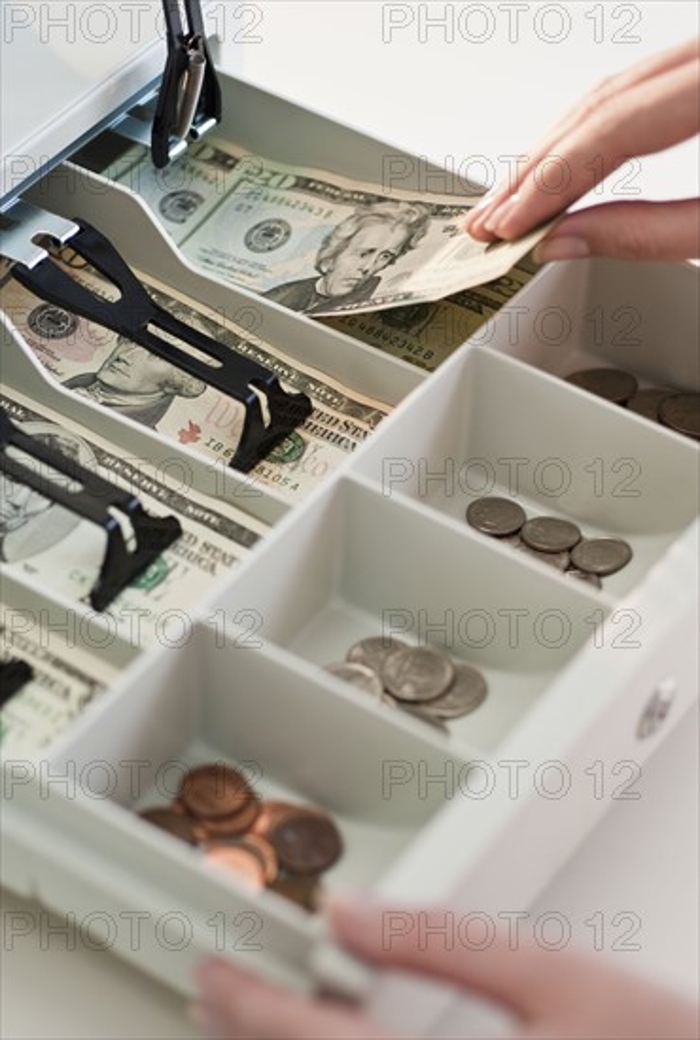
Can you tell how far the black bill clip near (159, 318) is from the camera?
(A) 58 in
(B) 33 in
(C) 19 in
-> B
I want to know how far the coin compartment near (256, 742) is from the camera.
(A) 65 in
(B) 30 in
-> B
